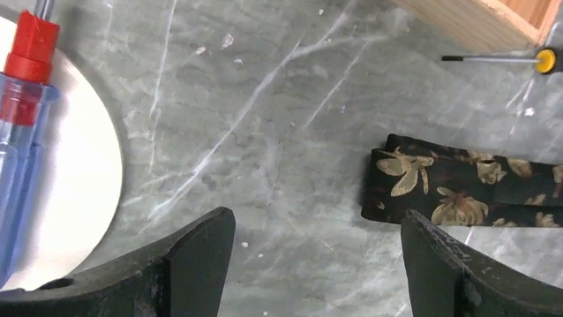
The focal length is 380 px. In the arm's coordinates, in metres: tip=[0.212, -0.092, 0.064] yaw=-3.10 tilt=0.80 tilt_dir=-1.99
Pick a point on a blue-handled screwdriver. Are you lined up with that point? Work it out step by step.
Blue-handled screwdriver: at (1, 177)
Spot straight below the gripper: (274, 184)
Gap right in the picture: about -0.105 m
Gap up in the picture: about 0.017 m
Picture right, in the arm's axes = (cos(yaw), sin(yaw)) = (cos(-3.10), sin(-3.10)) = (-0.999, -0.042)
Picture up, in the arm's axes = (-sin(yaw), cos(yaw)) = (0.042, -0.999)
Move = gap right * picture right + gap up * picture up = -0.105 * (-0.999, -0.042) + 0.017 * (0.042, -0.999) = (0.106, -0.013) m
Target = tip + move = (0.212, -0.092) + (0.106, -0.013) = (0.318, -0.105) m
Length of the move = sqrt(0.106^2 + (-0.013)^2) = 0.107 m
Lined up (within 0.02 m)? 0.107 >= 0.02, so no
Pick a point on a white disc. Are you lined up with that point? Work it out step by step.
White disc: at (76, 203)
Spot straight below the gripper: (274, 184)
Gap right in the picture: about -0.088 m
Gap up in the picture: about 0.002 m
Picture right, in the arm's axes = (cos(yaw), sin(yaw)) = (cos(-3.10), sin(-3.10)) = (-0.999, -0.042)
Picture up, in the arm's axes = (-sin(yaw), cos(yaw)) = (0.042, -0.999)
Move = gap right * picture right + gap up * picture up = -0.088 * (-0.999, -0.042) + 0.002 * (0.042, -0.999) = (0.088, 0.002) m
Target = tip + move = (0.212, -0.092) + (0.088, 0.002) = (0.300, -0.090) m
Length of the move = sqrt(0.088^2 + 0.002^2) = 0.088 m
Lined up (within 0.02 m)? 0.088 >= 0.02, so no
